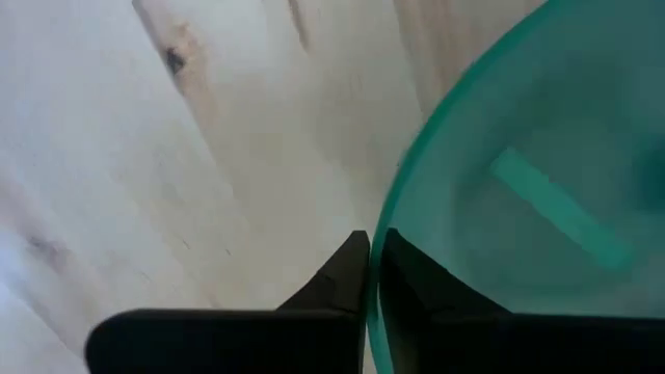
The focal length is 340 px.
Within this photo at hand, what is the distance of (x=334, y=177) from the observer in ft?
0.593

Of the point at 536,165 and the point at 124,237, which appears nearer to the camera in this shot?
the point at 536,165

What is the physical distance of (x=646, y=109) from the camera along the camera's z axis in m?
0.121

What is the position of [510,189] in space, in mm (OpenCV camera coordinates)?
(69, 0, 131)

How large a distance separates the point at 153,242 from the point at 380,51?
163 millimetres

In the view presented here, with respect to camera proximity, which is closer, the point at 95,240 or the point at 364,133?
the point at 364,133

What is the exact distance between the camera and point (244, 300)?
214 mm

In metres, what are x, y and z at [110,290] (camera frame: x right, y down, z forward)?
(-0.140, 0.062, 0.208)

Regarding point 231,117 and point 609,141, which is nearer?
point 609,141

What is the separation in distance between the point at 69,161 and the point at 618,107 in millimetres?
246

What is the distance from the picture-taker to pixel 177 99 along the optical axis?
0.161 meters

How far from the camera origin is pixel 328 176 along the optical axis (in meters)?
0.180

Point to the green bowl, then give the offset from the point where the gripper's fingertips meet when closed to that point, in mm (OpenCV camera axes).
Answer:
(519, 187), offset (62, -20, 22)

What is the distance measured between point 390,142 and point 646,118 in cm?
10.1

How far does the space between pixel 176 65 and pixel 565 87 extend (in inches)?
6.31

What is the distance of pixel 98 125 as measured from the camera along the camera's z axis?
16.5 cm

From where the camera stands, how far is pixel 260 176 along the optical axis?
17.9 cm

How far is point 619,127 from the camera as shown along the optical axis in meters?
0.124
